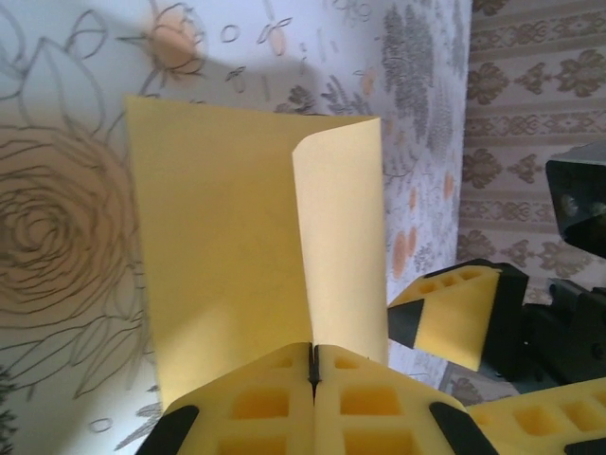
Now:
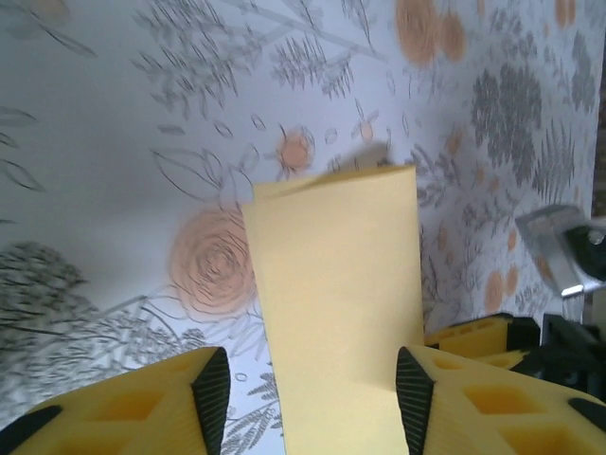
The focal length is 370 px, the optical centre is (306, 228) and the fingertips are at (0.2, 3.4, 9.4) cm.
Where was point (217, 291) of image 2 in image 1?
[38, 282]
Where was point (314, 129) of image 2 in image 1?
[206, 16]
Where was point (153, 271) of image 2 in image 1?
out of view
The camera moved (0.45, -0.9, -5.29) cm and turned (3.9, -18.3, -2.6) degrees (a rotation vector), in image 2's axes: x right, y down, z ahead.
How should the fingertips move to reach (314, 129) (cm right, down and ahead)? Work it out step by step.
Same point in image 1: (206, 16)
Lens distortion: small
Corrected for the turn = (206, 16) rotated by (-3.9, 18.3, 2.6) degrees = (336, 52)
Parallax in y = 52 - 129 = -77 px
Pixels from centre = 52 - 228 = -176 px
Depth = (focal length * move down - pixels from centre * move ahead) / parallax = (370 * (-0.9) - (-176) * (-5.29)) / (-77) = (-333 - 931.04) / (-77) = -1264.04 / (-77) = 16.4 cm
Right of the camera = (x - centre x) * depth / focal length = (314 - 306) * 16.4 / 370 = 0.4 cm
Down from the camera = (y - centre y) * depth / focal length = (129 - 228) * 16.4 / 370 = -4.4 cm
From the fingertips = (right, down, depth) - fingertips = (0.4, -4.4, 16.4) - (0.2, 3.4, 9.4) = (0.2, -7.8, 7.0) cm
Is that point where the fingertips would close? no
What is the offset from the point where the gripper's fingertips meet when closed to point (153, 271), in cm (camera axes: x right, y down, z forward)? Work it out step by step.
Same point in image 1: out of view, so can't triangulate
Depth: about 11.8 cm
Right of the camera = (x - centre x) * depth / focal length = (153 - 306) * 11.8 / 370 = -4.9 cm
Down from the camera = (y - centre y) * depth / focal length = (271 - 228) * 11.8 / 370 = 1.4 cm
From the fingertips = (right, down, depth) - fingertips = (-4.9, 1.4, 11.8) - (0.2, 3.4, 9.4) = (-5.1, -2.0, 2.4) cm
Is that point where the fingertips would close? no
